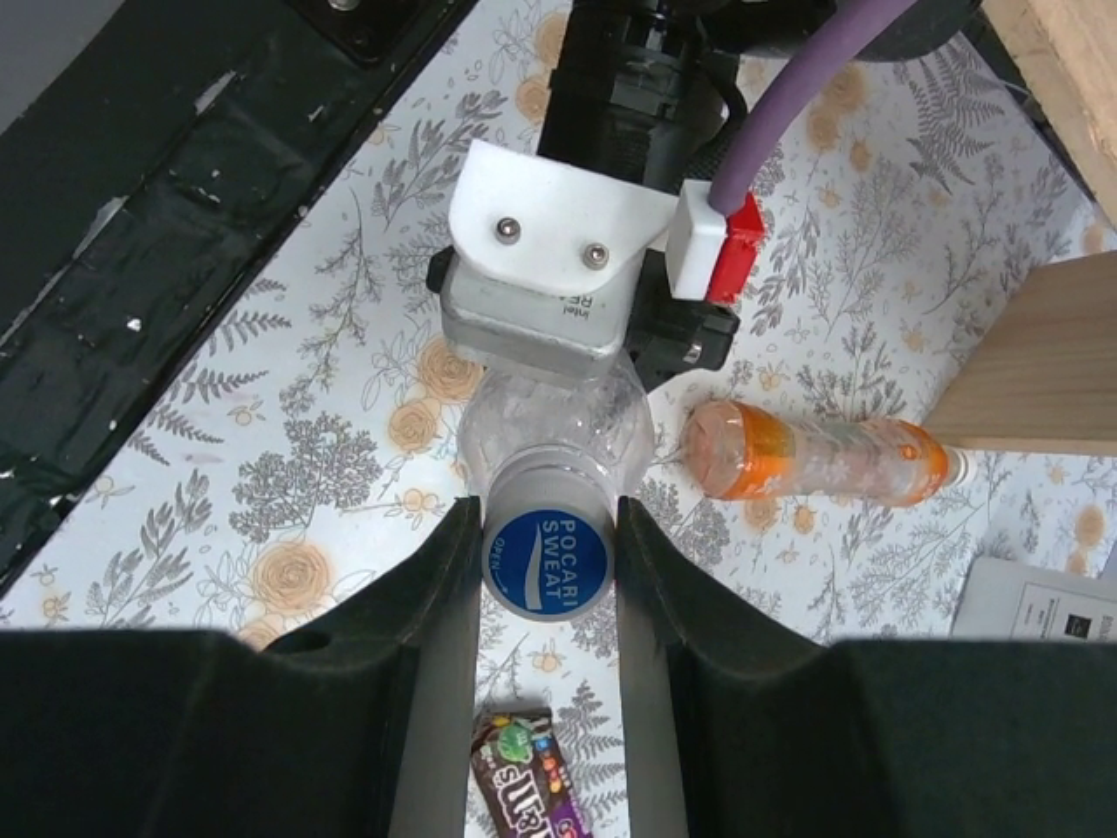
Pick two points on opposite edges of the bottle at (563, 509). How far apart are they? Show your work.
Physical span ~ 5.4 cm
Opposite edges: (550, 385), (574, 614)
Apparent span = sqrt((574 - 550)**2 + (614 - 385)**2) = 230 px
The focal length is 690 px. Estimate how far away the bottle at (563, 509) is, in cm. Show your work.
Depth = focal length * physical span / apparent span = 690 * 5.4 / 230 = 16.2 cm
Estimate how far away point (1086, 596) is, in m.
0.473
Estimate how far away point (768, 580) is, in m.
0.488
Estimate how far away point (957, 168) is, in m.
0.548
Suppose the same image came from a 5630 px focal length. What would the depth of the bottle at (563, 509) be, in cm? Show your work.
Depth = focal length * physical span / apparent span = 5630 * 5.4 / 230 = 132.2 cm
